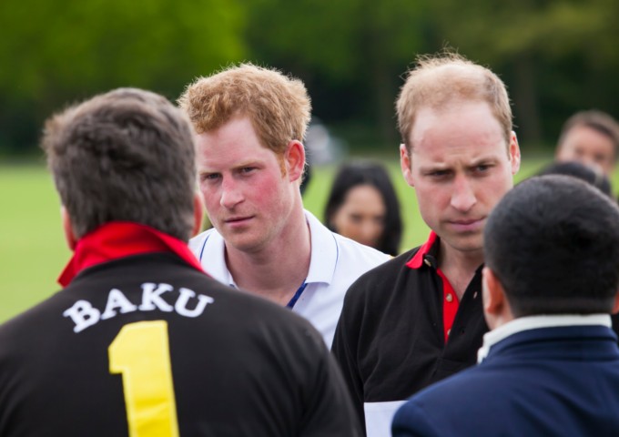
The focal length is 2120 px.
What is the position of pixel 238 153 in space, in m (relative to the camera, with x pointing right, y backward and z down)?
(-0.30, -8.87, -0.27)

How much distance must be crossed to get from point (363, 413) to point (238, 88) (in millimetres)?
1920

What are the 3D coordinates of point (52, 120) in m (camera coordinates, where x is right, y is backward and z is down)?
(-0.71, -5.84, -0.27)

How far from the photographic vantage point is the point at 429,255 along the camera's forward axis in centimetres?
770

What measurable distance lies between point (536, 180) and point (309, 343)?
79 centimetres

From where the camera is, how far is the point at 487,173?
7488 millimetres

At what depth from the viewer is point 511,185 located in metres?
7.51

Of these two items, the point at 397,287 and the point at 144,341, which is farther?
the point at 397,287

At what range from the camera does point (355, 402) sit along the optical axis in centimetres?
784

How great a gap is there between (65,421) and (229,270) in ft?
15.0

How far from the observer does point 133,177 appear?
5.50 m

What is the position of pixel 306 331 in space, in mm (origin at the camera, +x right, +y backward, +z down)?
(-8, -5484, 293)

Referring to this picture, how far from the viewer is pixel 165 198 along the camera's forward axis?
5531 mm

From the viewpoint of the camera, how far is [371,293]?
785 centimetres

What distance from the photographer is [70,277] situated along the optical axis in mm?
5812

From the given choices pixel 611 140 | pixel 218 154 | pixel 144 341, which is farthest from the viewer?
pixel 611 140

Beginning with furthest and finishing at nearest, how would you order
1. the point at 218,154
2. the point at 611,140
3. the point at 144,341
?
1. the point at 611,140
2. the point at 218,154
3. the point at 144,341

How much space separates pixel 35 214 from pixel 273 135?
53.1 m

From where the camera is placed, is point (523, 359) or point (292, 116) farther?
point (292, 116)

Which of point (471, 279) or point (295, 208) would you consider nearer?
point (471, 279)

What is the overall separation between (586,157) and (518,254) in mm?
15501

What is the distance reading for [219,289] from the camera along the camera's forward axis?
217 inches

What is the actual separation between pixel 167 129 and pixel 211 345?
624mm
